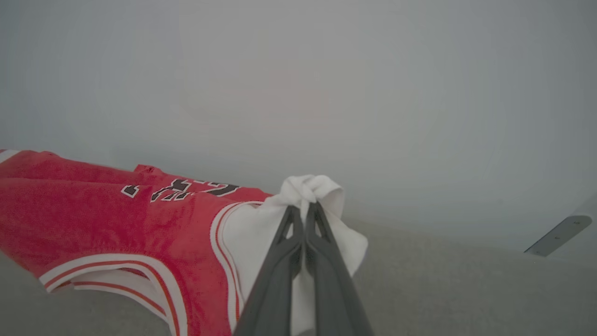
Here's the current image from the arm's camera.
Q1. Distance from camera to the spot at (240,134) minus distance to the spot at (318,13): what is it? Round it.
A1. 15cm

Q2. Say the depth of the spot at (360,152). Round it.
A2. 38cm

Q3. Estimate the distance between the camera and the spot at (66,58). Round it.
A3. 38cm

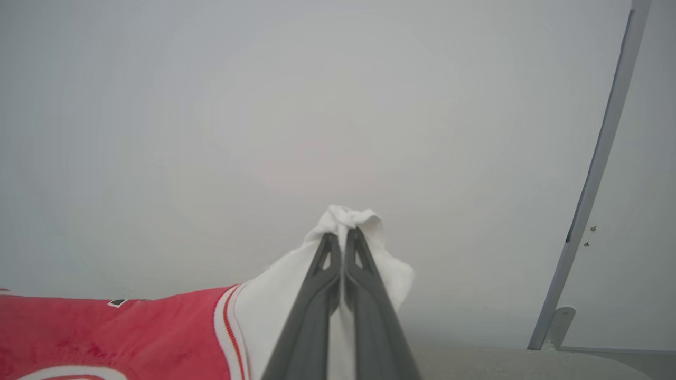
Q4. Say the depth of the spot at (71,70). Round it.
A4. 49cm

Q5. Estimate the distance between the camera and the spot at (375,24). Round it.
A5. 37cm

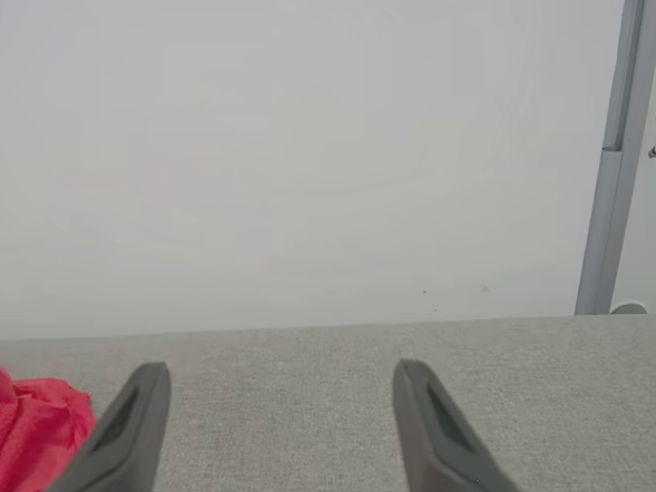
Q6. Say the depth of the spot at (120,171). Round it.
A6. 59cm

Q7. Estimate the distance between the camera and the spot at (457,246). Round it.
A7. 63cm

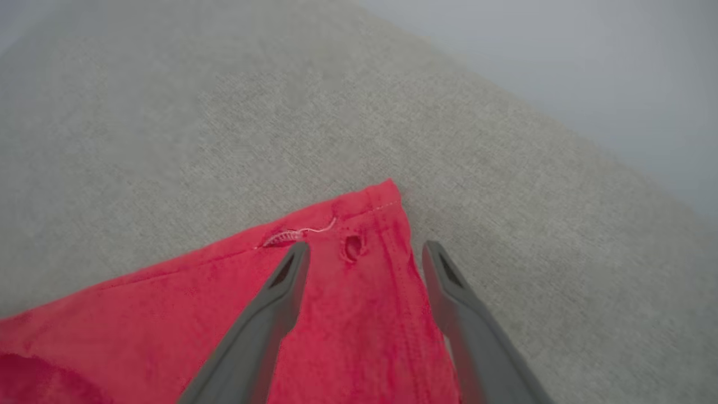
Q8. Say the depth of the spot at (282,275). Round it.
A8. 9cm

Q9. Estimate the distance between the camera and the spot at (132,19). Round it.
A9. 26cm

